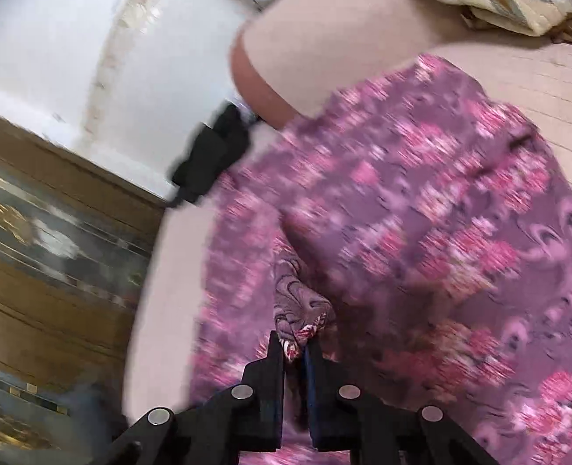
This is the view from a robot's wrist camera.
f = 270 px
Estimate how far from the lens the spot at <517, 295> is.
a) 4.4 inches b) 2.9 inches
a)
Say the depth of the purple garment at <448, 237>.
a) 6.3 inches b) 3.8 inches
a)
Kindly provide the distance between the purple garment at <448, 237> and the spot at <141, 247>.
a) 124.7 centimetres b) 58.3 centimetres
a)
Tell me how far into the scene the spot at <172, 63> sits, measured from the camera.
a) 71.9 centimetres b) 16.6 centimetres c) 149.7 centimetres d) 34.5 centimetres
a)
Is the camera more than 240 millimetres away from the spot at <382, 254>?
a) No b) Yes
a)
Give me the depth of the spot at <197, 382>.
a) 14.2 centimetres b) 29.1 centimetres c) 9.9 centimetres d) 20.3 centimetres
b)
